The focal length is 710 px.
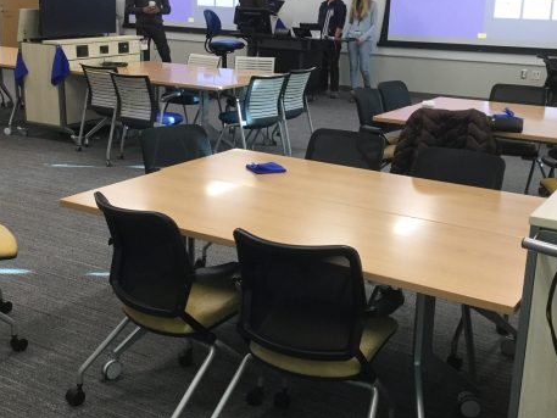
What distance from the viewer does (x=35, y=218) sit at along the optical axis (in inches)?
190

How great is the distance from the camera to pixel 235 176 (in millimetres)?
3279

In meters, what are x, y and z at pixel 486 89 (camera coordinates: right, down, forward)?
(2.88, -1.65, 9.88)

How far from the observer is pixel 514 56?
962cm

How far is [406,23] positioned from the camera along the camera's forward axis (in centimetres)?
1025

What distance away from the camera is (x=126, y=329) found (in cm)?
338

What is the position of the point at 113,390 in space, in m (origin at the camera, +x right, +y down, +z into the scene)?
(-0.65, 0.72, 2.84)

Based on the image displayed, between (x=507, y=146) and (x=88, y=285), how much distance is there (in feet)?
10.4

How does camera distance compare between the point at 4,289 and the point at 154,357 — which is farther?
the point at 4,289

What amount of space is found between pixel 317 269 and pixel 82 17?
19.4ft

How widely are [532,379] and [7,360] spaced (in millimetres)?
2137

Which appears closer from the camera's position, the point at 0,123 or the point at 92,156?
the point at 92,156

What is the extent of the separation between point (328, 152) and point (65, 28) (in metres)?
4.33

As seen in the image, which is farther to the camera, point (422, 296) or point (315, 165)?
point (315, 165)

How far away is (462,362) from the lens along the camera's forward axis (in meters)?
3.15

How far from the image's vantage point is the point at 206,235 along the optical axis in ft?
8.06

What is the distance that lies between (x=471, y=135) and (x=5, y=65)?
5.06 m

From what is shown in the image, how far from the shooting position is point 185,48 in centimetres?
1242

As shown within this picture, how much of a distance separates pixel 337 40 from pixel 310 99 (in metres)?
0.95

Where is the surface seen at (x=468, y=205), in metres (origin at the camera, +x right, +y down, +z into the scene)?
(0.77, -0.02, 2.91)

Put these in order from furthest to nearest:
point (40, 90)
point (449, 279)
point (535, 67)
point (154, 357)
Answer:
point (535, 67) > point (40, 90) > point (154, 357) > point (449, 279)

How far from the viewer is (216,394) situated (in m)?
2.83

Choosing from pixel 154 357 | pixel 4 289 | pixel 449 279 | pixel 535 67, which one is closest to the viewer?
pixel 449 279
